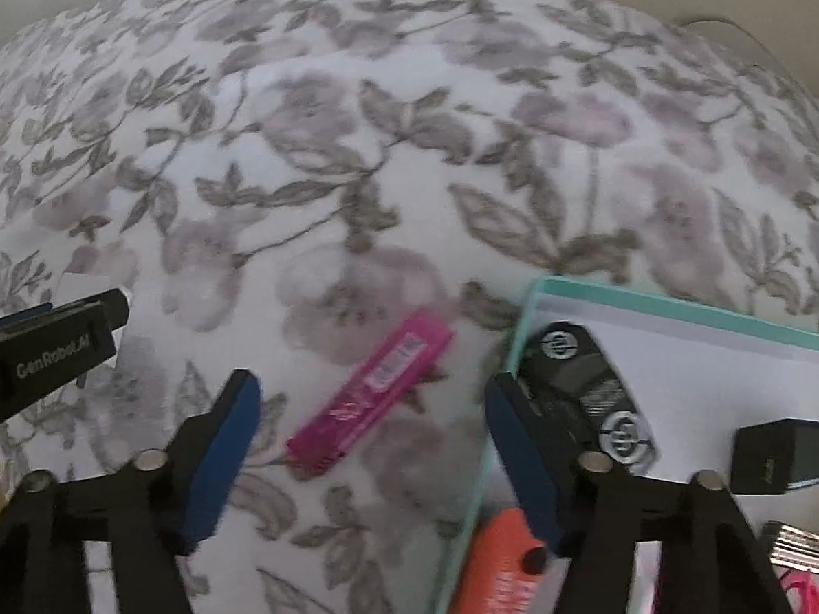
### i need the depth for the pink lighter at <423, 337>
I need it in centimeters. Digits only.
16.8

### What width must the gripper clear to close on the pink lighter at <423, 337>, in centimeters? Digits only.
2.0

